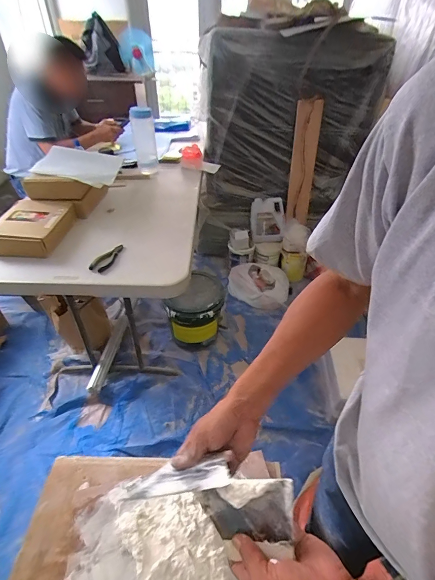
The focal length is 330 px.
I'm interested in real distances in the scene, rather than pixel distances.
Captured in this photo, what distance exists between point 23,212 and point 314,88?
4.910 feet

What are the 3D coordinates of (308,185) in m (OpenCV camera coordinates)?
(0.550, -0.631, 1.980)

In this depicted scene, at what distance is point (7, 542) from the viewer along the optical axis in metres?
1.087

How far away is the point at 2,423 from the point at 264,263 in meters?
1.602

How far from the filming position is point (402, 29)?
6.396 feet

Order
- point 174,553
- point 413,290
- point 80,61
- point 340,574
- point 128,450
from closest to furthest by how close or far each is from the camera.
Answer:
point 413,290 < point 340,574 < point 174,553 < point 128,450 < point 80,61

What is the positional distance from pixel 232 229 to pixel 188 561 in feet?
6.030

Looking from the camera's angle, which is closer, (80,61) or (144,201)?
(144,201)

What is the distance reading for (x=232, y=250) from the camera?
6.793 ft

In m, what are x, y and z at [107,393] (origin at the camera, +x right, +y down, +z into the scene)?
(-0.510, 0.480, 1.495)

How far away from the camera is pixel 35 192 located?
128.3 centimetres

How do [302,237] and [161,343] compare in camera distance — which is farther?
[302,237]

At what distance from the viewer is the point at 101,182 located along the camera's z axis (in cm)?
128.8

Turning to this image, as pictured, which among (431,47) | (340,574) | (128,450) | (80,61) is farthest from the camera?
(80,61)

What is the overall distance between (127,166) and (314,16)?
111.0 cm

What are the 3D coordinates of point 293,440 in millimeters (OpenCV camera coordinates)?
(327, 644, 1381)

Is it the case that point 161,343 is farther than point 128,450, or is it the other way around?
point 161,343

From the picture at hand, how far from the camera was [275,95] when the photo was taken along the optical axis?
166.2 cm

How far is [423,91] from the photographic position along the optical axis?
238 mm

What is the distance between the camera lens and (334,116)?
181.4 cm

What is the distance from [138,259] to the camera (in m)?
1.137

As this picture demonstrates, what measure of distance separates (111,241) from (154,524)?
85.8 centimetres

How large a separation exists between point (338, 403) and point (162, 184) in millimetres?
1274
